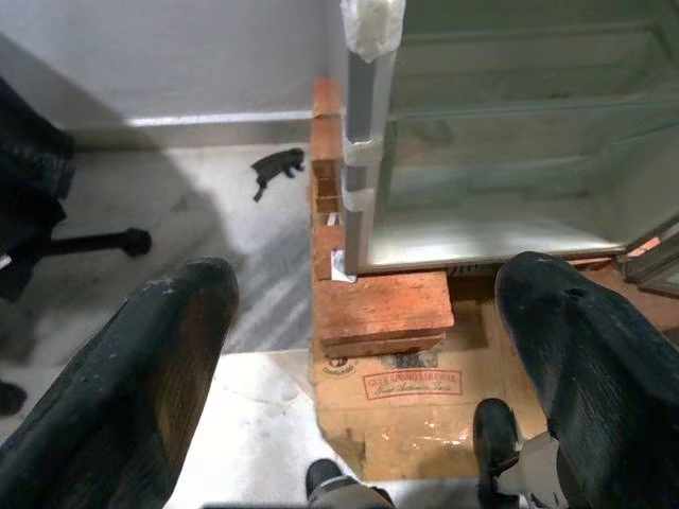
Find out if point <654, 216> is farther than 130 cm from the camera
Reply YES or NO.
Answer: NO
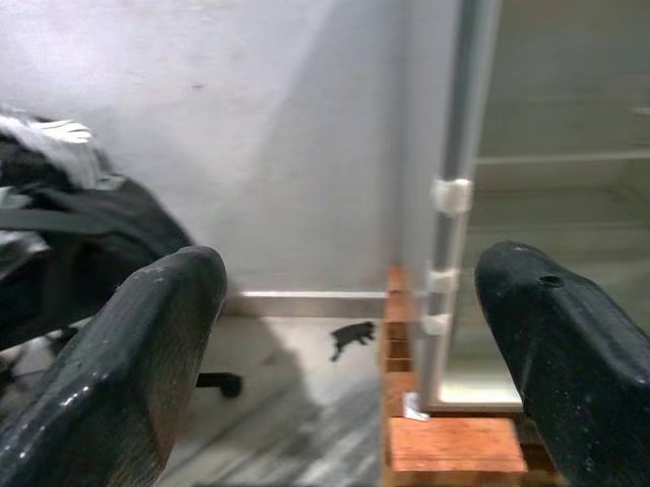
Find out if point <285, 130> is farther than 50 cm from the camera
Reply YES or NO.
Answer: YES
